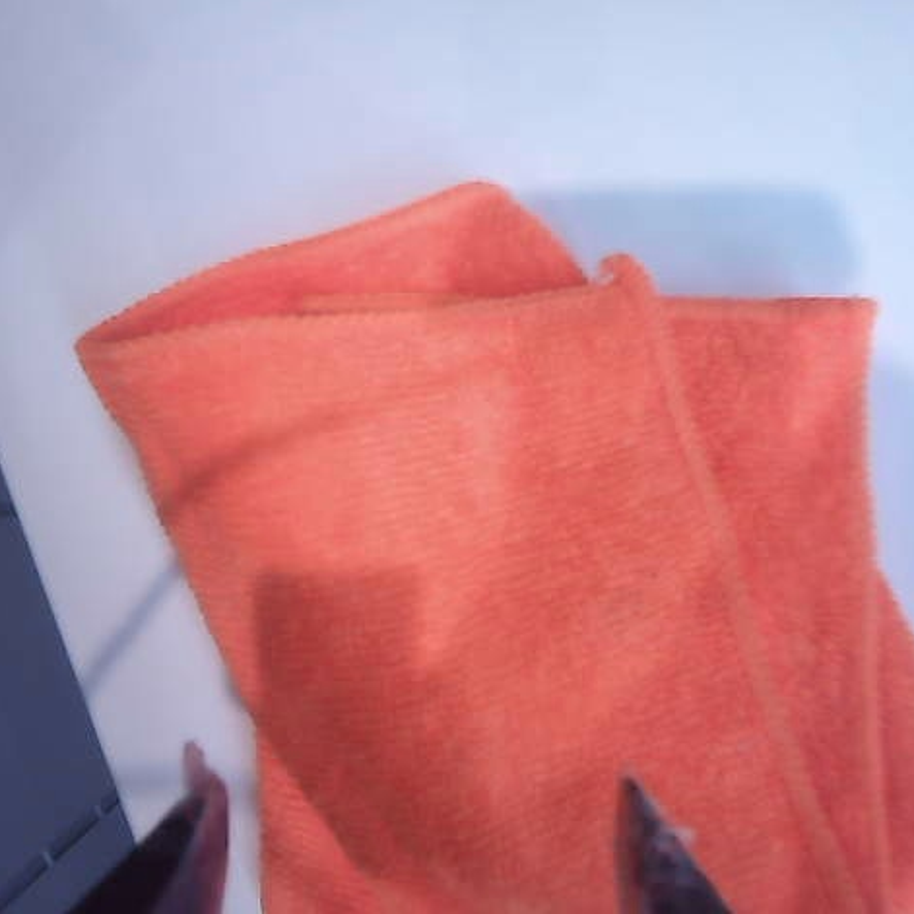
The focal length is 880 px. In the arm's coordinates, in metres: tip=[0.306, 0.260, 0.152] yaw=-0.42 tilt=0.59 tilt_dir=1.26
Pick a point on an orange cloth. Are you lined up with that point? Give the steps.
Orange cloth: at (507, 563)
Where the gripper would land: (487, 653)
Gap right in the picture ≈ 0.003 m
Gap up in the picture ≈ 0.017 m
Picture right, in the arm's axes = (cos(yaw), sin(yaw)) = (cos(-0.42), sin(-0.42)) = (0.913, -0.408)
Picture up, in the arm's axes = (-sin(yaw), cos(yaw)) = (0.408, 0.913)
Move = gap right × picture right + gap up × picture up = 0.003 × (0.913, -0.408) + 0.017 × (0.408, 0.913) = (0.010, 0.014) m
Goal = tip + move = (0.306, 0.260) + (0.010, 0.014) = (0.316, 0.274) m
Distance to move = √(0.010² + 0.014²) = 0.017 m
Lined up (within 0.02 m)? 0.017 < 0.02, so yes
